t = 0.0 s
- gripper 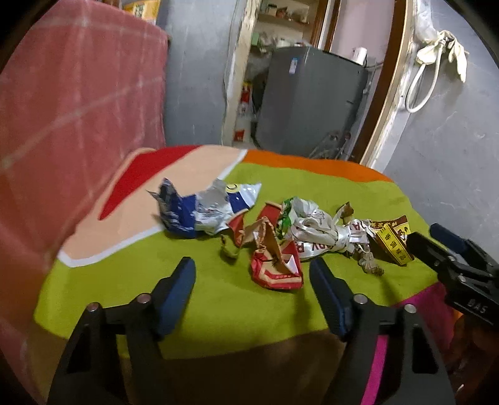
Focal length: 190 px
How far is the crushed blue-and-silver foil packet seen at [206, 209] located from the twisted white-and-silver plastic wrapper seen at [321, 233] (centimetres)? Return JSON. {"result_cm": 9.6}
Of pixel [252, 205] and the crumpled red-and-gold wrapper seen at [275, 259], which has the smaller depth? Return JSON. {"result": "crumpled red-and-gold wrapper seen at [275, 259]"}
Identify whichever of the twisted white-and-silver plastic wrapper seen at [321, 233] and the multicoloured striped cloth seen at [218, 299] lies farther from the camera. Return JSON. {"result": "twisted white-and-silver plastic wrapper"}
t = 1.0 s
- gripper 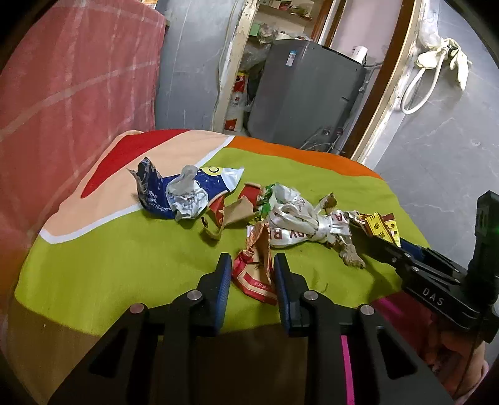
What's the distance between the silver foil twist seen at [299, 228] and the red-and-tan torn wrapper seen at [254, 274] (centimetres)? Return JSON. {"result_cm": 5.6}
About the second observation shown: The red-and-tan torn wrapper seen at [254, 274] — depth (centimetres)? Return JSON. {"result_cm": 12.1}
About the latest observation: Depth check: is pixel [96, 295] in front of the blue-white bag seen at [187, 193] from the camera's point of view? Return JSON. {"result": true}
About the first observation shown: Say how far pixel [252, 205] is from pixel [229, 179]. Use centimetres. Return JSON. {"result_cm": 4.8}
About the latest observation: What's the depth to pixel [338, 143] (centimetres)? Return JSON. {"result_cm": 101.4}
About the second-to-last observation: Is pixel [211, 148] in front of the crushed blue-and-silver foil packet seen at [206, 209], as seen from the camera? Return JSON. {"result": false}
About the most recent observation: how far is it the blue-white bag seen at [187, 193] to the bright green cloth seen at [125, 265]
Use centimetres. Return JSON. {"result_cm": 7.3}
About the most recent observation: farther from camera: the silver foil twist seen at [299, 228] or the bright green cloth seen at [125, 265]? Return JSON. {"result": "silver foil twist"}
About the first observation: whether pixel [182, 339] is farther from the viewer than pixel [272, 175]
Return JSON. {"result": false}
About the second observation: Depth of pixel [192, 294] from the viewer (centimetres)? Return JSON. {"result_cm": 7.6}
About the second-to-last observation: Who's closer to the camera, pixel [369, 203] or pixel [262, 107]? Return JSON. {"result": "pixel [369, 203]"}
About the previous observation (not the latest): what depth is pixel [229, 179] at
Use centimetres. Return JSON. {"result_cm": 21.8}
